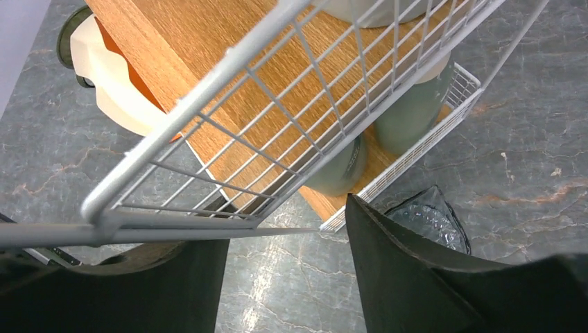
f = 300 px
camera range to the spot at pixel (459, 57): 34.7 cm
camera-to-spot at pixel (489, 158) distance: 31.9 cm
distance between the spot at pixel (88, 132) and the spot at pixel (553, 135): 66.5 cm
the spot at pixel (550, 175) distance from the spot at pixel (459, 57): 15.9 cm
